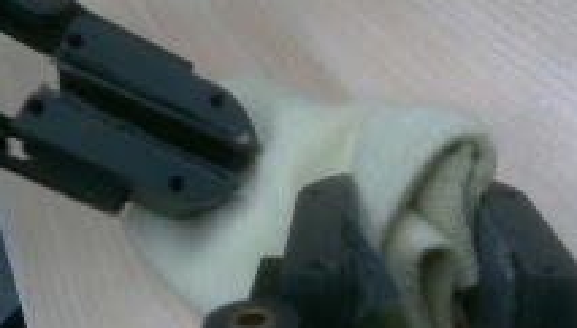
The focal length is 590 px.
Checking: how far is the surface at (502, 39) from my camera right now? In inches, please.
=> Roughly 5.2 in from the viewpoint.
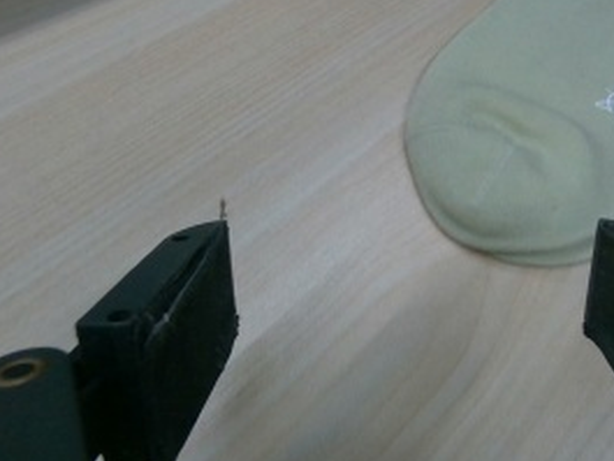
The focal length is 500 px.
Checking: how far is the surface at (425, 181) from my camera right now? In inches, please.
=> Roughly 5.8 in from the viewpoint.
